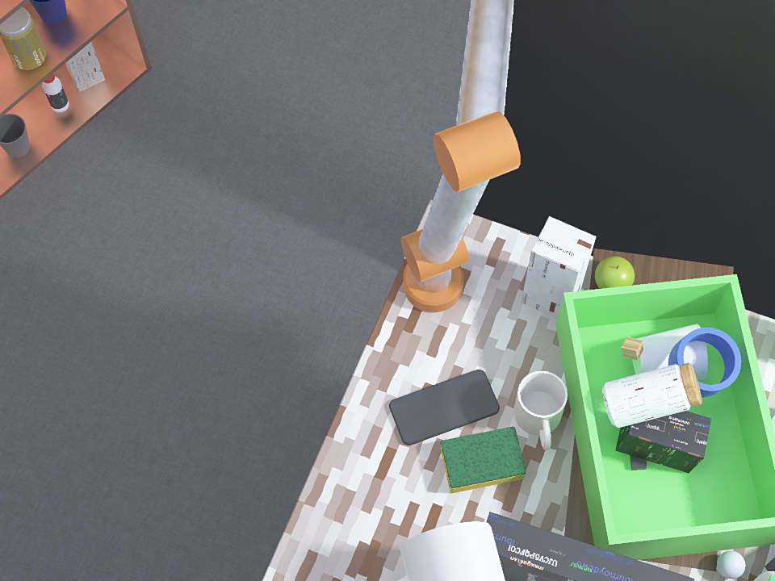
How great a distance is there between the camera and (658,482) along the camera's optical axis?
2013 millimetres

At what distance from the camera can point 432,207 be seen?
1.811 metres

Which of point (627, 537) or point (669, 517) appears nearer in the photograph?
point (627, 537)

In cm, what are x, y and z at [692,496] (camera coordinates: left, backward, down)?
(-44.9, -200.4, 30.4)

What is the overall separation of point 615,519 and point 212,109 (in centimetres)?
175.3

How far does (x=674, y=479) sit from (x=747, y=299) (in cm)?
70.9

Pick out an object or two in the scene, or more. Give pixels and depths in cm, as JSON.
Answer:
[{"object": "sponge", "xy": [483, 459], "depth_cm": 200.0}, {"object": "jar", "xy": [651, 394], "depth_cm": 189.7}]

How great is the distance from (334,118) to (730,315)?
152.8cm

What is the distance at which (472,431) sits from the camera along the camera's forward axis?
2.053 m

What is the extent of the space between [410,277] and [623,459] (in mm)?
428

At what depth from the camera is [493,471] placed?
1993 mm

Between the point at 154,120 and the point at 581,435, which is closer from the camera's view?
the point at 581,435

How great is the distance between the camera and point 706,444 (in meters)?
2.036

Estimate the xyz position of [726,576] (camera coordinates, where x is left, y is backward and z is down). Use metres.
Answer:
(-0.482, -1.935, 0.408)

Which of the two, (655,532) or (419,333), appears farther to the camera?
(419,333)

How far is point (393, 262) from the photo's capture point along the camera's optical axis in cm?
318.1

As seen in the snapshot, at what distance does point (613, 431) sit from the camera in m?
2.046

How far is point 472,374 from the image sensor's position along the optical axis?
2082 millimetres
